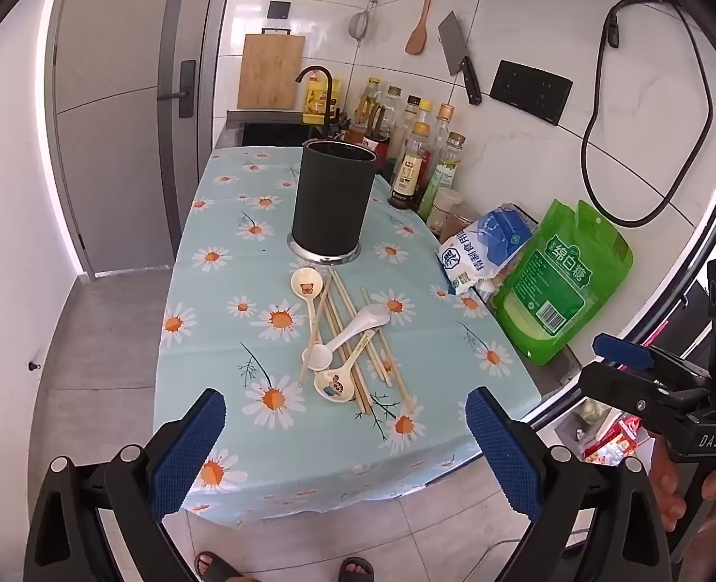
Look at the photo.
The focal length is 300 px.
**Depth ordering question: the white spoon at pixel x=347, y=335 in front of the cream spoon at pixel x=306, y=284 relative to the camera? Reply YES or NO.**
YES.

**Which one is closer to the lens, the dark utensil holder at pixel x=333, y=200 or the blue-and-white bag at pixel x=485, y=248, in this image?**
dark utensil holder

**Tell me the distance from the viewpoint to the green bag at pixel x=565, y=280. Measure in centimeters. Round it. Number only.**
34

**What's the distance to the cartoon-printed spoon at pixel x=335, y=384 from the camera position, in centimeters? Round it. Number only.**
30

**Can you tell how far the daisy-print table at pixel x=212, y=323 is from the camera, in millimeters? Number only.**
323

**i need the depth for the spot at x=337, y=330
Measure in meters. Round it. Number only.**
0.36

